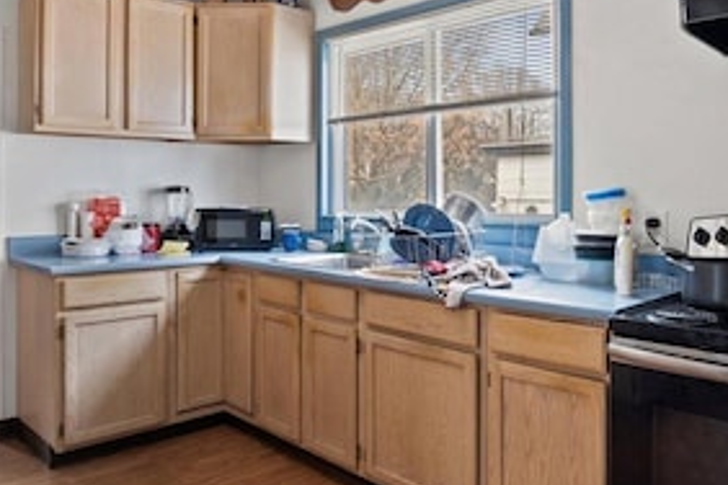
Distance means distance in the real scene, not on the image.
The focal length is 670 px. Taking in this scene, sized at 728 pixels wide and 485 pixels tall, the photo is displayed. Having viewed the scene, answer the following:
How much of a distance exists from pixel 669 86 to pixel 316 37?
6.68 feet

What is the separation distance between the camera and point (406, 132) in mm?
3347

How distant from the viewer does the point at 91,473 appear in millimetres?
2956

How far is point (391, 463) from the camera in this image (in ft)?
8.48

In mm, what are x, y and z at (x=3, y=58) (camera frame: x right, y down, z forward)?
(-1790, -931, 3241)

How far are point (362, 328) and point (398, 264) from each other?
44cm

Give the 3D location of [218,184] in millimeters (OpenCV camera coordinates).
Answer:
(-882, -371, 4022)

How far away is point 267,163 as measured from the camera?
4.11 metres

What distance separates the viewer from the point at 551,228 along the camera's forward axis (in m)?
2.54

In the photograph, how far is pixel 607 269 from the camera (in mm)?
2411

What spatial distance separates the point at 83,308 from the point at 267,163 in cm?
152

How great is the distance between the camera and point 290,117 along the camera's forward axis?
363cm

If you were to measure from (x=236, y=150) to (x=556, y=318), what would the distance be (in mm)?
2602

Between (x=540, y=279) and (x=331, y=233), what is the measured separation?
1460 millimetres

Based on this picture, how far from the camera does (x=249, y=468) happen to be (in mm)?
2995

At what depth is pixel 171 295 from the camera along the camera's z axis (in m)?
3.24

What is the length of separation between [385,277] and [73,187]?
6.24ft

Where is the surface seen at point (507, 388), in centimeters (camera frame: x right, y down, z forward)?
(45, 45, 215)
